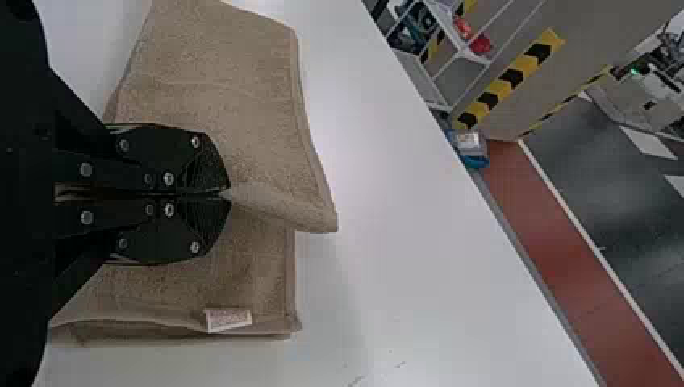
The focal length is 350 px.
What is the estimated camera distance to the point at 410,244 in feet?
1.292

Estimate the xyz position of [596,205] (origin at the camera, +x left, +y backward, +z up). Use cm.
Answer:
(-213.3, -297.6, -11.7)

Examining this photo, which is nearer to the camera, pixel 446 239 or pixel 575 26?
pixel 446 239

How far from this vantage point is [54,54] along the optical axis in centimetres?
30.4

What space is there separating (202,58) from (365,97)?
24.6cm

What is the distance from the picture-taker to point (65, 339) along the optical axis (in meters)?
0.203

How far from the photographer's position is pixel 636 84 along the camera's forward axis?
5277 millimetres

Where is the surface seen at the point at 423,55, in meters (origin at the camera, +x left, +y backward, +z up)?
(-0.573, -2.627, 1.027)

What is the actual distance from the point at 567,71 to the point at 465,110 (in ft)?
2.158

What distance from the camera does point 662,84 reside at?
249.46 inches

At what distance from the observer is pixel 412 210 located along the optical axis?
0.430m

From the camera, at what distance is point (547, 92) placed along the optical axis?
234.3 cm

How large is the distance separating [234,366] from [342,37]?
529 millimetres

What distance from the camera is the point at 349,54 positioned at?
1.888 feet

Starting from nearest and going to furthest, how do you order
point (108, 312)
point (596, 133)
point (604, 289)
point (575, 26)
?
1. point (108, 312)
2. point (575, 26)
3. point (604, 289)
4. point (596, 133)

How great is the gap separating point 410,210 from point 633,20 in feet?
7.816

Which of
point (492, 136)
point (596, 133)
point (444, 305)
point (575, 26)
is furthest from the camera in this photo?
point (596, 133)

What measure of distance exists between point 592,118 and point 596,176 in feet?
5.791

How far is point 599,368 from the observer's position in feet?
5.780

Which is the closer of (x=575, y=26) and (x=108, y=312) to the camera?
(x=108, y=312)

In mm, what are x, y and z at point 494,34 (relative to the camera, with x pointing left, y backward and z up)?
(-914, -2160, 978)

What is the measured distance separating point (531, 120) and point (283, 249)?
9.114 ft
